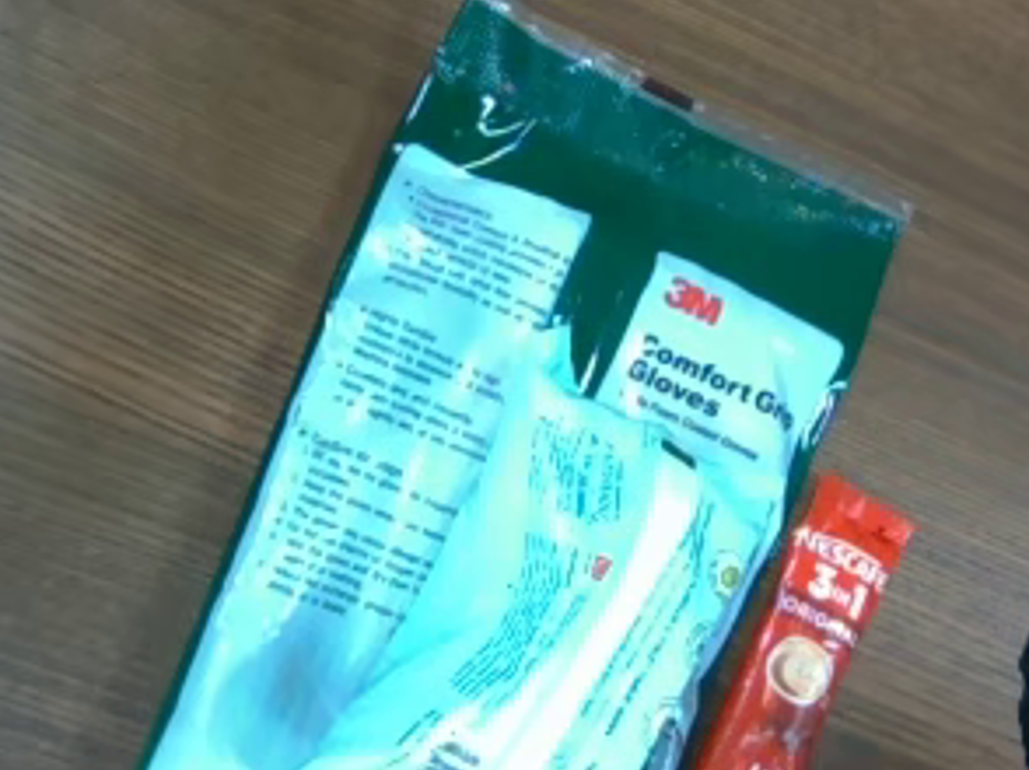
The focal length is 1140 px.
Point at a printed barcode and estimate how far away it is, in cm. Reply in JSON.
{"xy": [449, 768], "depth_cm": 24.0}
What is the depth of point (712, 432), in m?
0.294
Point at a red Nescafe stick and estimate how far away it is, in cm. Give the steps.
Location: (845, 547)
Edge pixels: (735, 683), (825, 723)
Size in pixels = sqrt((825 - 735)^2 + (723 - 683)^2) = 98 px
Physical size: about 2.7 cm
Distance = focal length * physical size / size in pixels = 1140 * 2.7 / 98 = 31.4 cm
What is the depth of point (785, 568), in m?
0.297
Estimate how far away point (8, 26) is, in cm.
28.8
